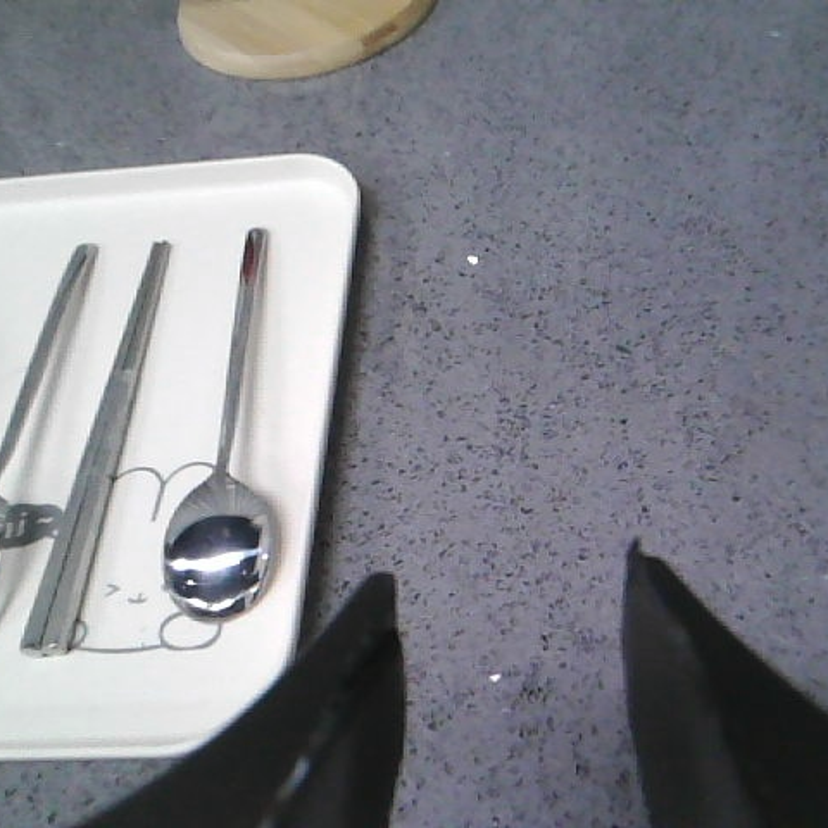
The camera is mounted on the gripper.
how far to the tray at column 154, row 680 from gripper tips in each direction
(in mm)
112 mm left, 109 mm down, 123 mm forward
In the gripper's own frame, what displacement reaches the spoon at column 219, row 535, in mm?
97 mm left, 73 mm down, 152 mm forward
